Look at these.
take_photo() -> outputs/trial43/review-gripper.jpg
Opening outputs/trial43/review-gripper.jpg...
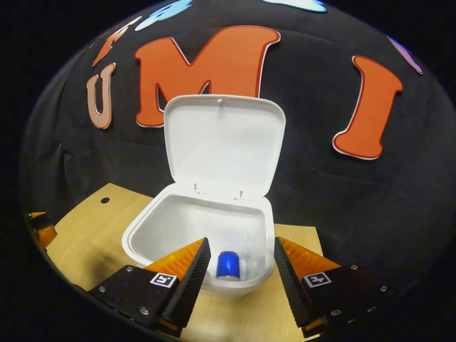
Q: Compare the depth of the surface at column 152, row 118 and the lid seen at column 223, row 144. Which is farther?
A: The surface at column 152, row 118.
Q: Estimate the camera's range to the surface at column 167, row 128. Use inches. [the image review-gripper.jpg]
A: 8.7 inches.
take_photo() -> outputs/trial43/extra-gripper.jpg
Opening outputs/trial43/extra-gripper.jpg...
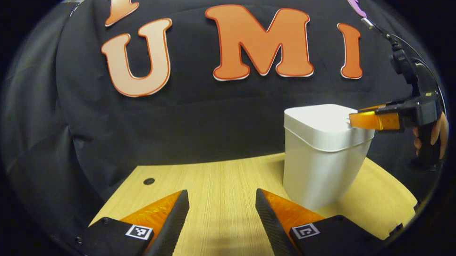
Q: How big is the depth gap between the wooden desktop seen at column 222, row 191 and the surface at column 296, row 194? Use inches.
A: 4.4 inches.
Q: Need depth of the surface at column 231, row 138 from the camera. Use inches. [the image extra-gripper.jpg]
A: 23.0 inches.
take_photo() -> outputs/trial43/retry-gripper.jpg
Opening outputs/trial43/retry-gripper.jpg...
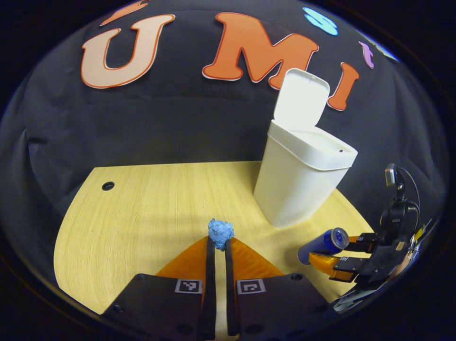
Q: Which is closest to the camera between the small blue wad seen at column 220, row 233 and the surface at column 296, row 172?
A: The small blue wad seen at column 220, row 233.
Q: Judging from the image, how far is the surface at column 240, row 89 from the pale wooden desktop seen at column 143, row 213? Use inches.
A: 20.2 inches.
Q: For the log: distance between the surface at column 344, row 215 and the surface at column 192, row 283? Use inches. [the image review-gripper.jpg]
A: 21.5 inches.
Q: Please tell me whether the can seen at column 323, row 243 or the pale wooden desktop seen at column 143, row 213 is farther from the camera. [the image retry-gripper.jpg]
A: The pale wooden desktop.
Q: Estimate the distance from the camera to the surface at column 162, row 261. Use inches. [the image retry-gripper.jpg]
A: 10.4 inches.
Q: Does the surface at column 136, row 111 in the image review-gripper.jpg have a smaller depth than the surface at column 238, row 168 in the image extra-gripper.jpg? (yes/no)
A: Yes.
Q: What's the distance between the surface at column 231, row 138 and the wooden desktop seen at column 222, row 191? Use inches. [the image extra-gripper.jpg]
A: 9.0 inches.
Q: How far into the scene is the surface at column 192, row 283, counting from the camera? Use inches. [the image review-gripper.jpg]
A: 2.7 inches.
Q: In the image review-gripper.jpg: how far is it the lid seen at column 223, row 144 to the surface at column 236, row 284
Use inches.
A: 8.3 inches.
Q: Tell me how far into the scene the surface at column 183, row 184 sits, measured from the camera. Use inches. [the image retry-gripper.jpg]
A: 19.5 inches.
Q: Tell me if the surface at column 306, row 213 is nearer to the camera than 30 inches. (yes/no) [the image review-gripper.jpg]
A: Yes.
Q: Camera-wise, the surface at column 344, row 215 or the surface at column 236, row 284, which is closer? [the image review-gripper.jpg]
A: The surface at column 236, row 284.
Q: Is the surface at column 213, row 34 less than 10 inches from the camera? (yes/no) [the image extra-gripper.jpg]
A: No.
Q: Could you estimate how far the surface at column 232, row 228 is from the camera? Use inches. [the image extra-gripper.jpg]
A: 12.3 inches.
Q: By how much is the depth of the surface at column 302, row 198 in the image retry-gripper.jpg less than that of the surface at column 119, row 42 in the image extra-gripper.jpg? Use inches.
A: 2.7 inches.
